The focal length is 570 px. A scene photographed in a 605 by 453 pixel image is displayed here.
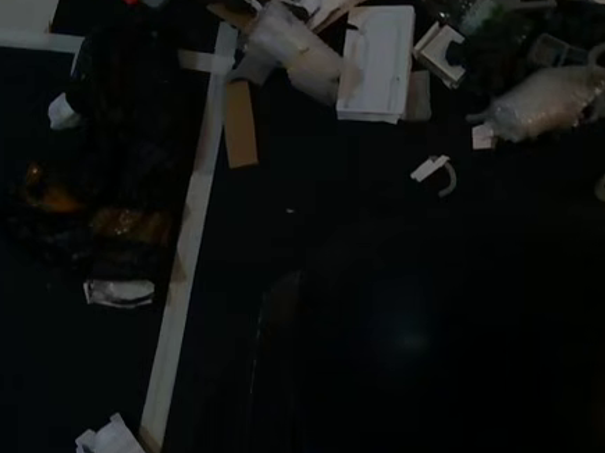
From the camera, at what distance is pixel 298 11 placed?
0.705m

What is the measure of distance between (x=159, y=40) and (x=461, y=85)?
38.3 centimetres

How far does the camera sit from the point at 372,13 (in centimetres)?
72.1

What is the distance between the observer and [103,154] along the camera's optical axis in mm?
673

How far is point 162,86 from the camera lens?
0.684 metres

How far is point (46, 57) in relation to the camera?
0.771 m

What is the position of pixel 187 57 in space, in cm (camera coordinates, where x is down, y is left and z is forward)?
(-22.5, 15.3, 75.0)

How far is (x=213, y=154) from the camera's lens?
0.723 meters

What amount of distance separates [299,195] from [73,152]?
277 mm

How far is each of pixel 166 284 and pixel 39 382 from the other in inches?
7.45

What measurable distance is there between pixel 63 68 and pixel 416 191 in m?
0.499

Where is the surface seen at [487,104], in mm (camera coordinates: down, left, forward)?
(-153, -233, 699)

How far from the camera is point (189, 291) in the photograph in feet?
2.283

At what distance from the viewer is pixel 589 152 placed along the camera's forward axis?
64.7 cm

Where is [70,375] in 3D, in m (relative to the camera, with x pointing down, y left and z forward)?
(0.179, 0.277, 0.691)

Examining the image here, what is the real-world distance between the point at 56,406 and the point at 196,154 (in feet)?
1.131

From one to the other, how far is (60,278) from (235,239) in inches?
8.76

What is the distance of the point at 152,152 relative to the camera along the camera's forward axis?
673mm
